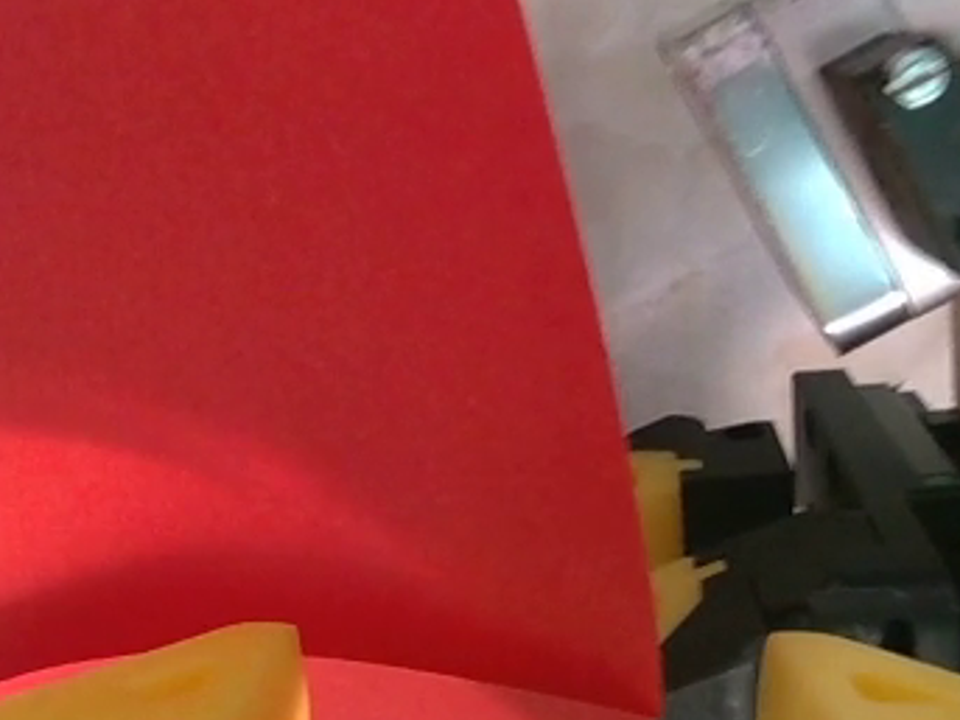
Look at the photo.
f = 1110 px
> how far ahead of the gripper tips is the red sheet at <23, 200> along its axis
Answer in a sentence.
Projected onto the approach axis, the distance from the fingertips to the red sheet at <23, 200> comes to 1.5 in.
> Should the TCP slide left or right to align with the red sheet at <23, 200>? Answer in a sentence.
To grasp the red sheet at <23, 200>, the jaws have to slide left.
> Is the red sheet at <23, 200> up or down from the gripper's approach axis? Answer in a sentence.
To aim directly at the red sheet at <23, 200>, the end effector must shift, in its own frame, up.
